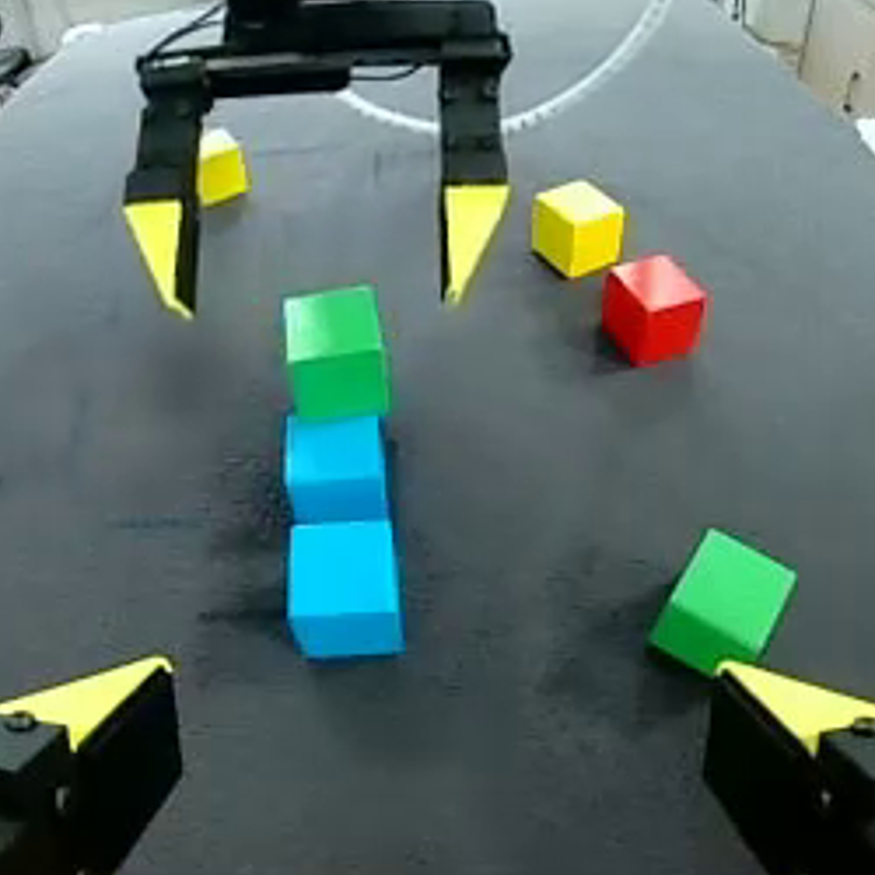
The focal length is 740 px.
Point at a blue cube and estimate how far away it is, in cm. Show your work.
Location: (341, 561)
Endpoints: (338, 522), (347, 655)
Apparent size = sqrt((347 - 338)**2 + (655 - 522)**2) = 133 px
Real size ~ 4.0 cm
Distance = focal length * real size / apparent size = 740 * 4.0 / 133 = 22.3 cm
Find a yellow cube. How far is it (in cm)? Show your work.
Location: (572, 215)
Endpoints: (533, 229), (621, 229)
Apparent size = 621 - 533 = 88 px
Real size ~ 4.1 cm
Distance = focal length * real size / apparent size = 740 * 4.1 / 88 = 34.5 cm
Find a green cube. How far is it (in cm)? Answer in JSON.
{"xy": [729, 600], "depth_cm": 19.5}
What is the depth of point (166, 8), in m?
2.745
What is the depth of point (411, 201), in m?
0.387
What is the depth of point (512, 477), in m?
0.263
